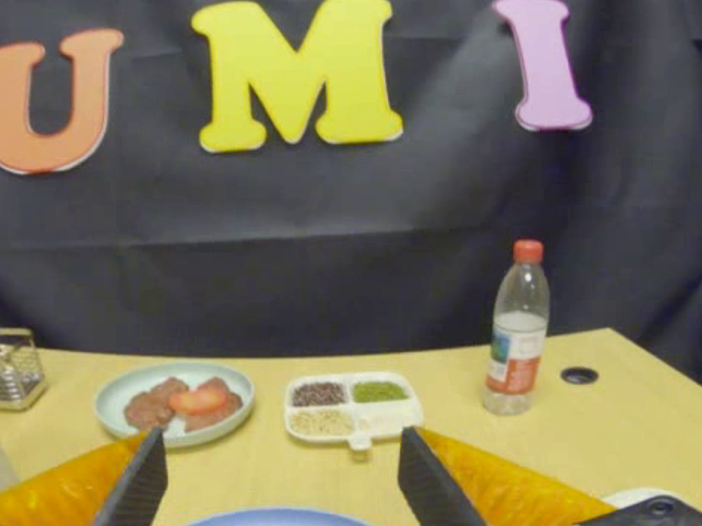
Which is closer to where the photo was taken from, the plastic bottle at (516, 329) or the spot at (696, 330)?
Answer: the plastic bottle at (516, 329)
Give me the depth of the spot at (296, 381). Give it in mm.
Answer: 635 millimeters
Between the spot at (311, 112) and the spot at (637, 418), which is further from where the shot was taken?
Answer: the spot at (311, 112)
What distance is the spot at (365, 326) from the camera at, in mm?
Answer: 877 millimeters
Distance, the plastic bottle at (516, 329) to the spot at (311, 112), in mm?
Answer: 550 millimeters
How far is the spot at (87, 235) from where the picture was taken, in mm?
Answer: 779 millimeters
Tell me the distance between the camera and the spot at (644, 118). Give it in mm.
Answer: 824 millimeters
